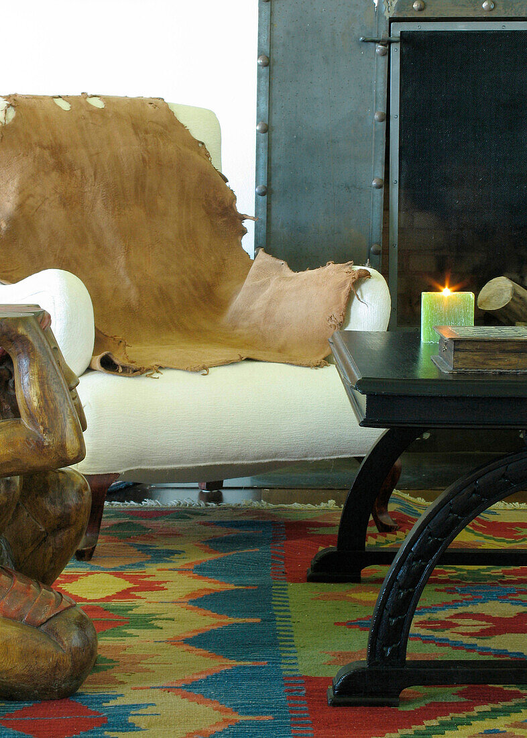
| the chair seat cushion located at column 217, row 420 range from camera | 8 ft |
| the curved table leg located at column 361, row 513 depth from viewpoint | 7 ft |
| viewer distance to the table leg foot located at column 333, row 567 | 7 ft |
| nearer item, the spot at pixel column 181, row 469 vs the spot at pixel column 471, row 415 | the spot at pixel column 471, row 415 |
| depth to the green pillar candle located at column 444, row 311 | 7 ft |
